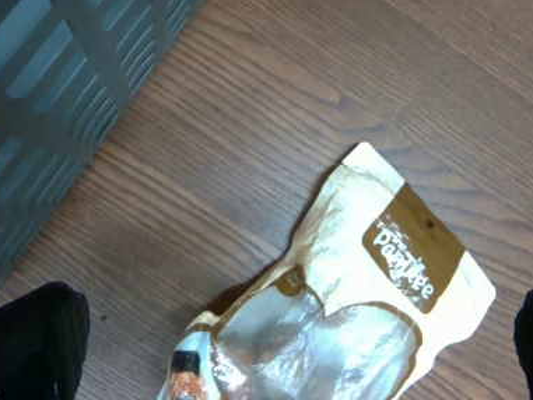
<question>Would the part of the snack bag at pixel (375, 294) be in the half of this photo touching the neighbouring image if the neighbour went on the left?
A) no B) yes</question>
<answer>A)</answer>
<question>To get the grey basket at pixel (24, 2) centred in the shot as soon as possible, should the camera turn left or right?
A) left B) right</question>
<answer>A)</answer>
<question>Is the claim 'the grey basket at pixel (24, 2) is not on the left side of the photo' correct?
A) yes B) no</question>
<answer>B)</answer>
